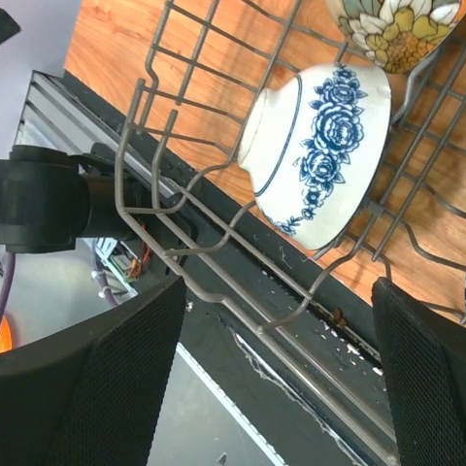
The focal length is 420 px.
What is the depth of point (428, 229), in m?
0.274
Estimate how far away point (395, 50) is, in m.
0.215
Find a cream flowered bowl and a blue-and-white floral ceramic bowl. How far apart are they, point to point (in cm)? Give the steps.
Cream flowered bowl: at (396, 28), depth ≈ 20.2 cm
Blue-and-white floral ceramic bowl: at (314, 136), depth ≈ 21.0 cm
Offset in the image plane ≈ 6.5 cm
Depth offset = 21.0 - 20.2 = 0.8 cm
Total distance = √(offset in the image plane² + depth offset²) = √(6.5² + 0.8²) = 6.5 cm
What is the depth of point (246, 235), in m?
0.365
